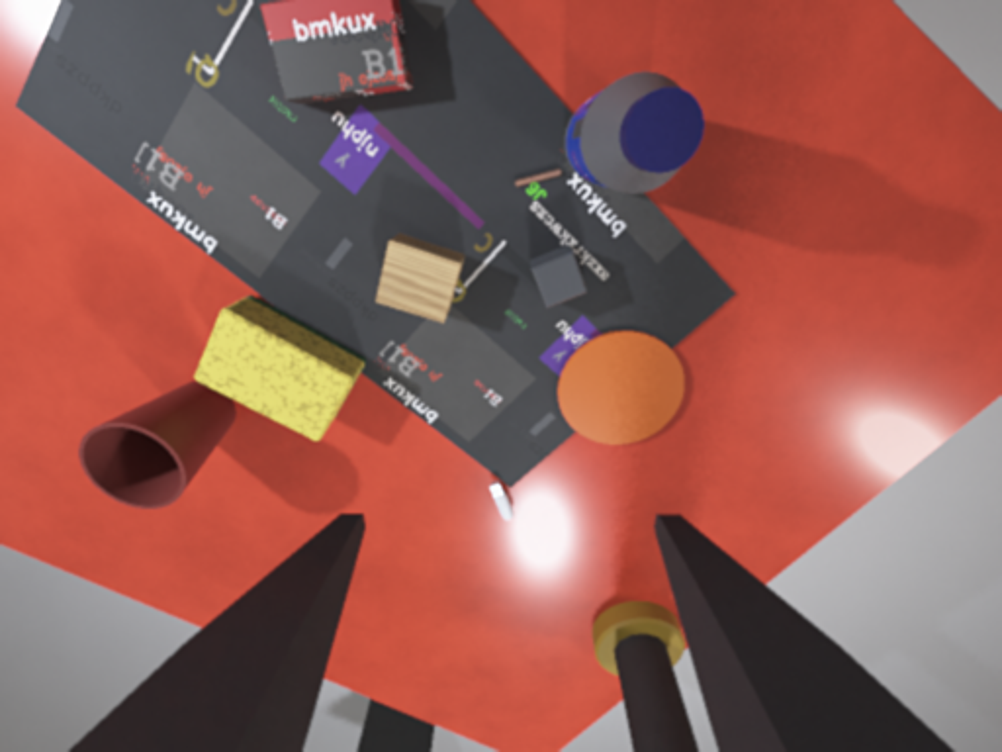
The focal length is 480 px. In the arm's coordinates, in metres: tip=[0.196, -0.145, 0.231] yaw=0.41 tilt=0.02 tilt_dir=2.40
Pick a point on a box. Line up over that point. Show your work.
Box: pixel (337, 47)
Where the gripper would land: (511, 272)
Offset right in the picture ≈ -0.100 m
Offset up in the picture ≈ 0.134 m
Picture right, in the arm's axes = (cos(yaw), sin(yaw)) = (cos(0.41), sin(0.41)) = (0.917, 0.399)
Picture up, in the arm's axes = (-sin(yaw), cos(yaw)) = (-0.399, 0.917)
Move = offset right · picture right + offset up · picture up = -0.100 · (0.917, 0.399) + 0.134 · (-0.399, 0.917) = (-0.145, 0.083) m
Goal = tip + move = (0.196, -0.145) + (-0.145, 0.083) = (0.051, -0.062) m
Length of the move = √((-0.145)² + 0.083²) = 0.167 m
Lined up before the move (within 0.02 m)? 0.167 ≥ 0.02, so no
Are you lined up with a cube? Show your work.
Cube: pixel (558, 275)
Where the gripper would land: (511, 272)
Offset right in the picture ≈ 0.031 m
Offset up in the picture ≈ 0.004 m
Picture right, in the arm's axes = (cos(yaw), sin(yaw)) = (cos(0.41), sin(0.41)) = (0.917, 0.399)
Picture up, in the arm's axes = (-sin(yaw), cos(yaw)) = (-0.399, 0.917)
Move = offset right · picture right + offset up · picture up = 0.031 · (0.917, 0.399) + 0.004 · (-0.399, 0.917) = (0.027, 0.016) m
Goal = tip + move = (0.196, -0.145) + (0.027, 0.016) = (0.223, -0.129) m
Length of the move = √(0.027² + 0.016²) = 0.031 m
Lined up (within 0.02 m)? 0.031 ≥ 0.02, so no
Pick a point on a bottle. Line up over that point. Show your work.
Bottle: pixel (644, 134)
Where the gripper would land: (511, 272)
Offset right in the picture ≈ 0.052 m
Offset up in the picture ≈ 0.084 m
Picture right, in the arm's axes = (cos(yaw), sin(yaw)) = (cos(0.41), sin(0.41)) = (0.917, 0.399)
Picture up, in the arm's axes = (-sin(yaw), cos(yaw)) = (-0.399, 0.917)
Move = offset right · picture right + offset up · picture up = 0.052 · (0.917, 0.399) + 0.084 · (-0.399, 0.917) = (0.014, 0.098) m
Goal = tip + move = (0.196, -0.145) + (0.014, 0.098) = (0.210, -0.047) m
Length of the move = √(0.014² + 0.098²) = 0.099 m
Lined up before the move (within 0.02 m)? 0.099 ≥ 0.02, so no
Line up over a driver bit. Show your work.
Driver bit: pixel (539, 177)
Where the gripper would land: (511, 272)
Offset right in the picture ≈ 0.018 m
Offset up in the picture ≈ 0.064 m
Picture right, in the arm's axes = (cos(yaw), sin(yaw)) = (cos(0.41), sin(0.41)) = (0.917, 0.399)
Picture up, in the arm's axes = (-sin(yaw), cos(yaw)) = (-0.399, 0.917)
Move = offset right · picture right + offset up · picture up = 0.018 · (0.917, 0.399) + 0.064 · (-0.399, 0.917) = (-0.009, 0.066) m
Goal = tip + move = (0.196, -0.145) + (-0.009, 0.066) = (0.187, -0.079) m
Length of the move = √((-0.009)² + 0.066²) = 0.067 m
Lined up before the move (within 0.02 m)? 0.067 ≥ 0.02, so no
